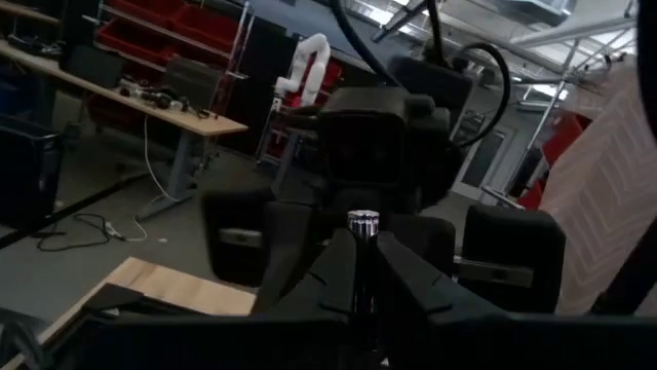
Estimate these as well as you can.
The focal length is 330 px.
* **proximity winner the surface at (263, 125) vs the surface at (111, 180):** surface at (111, 180)
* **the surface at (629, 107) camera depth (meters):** 1.1
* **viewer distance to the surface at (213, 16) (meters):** 3.1
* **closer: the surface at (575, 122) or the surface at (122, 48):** surface at (575, 122)
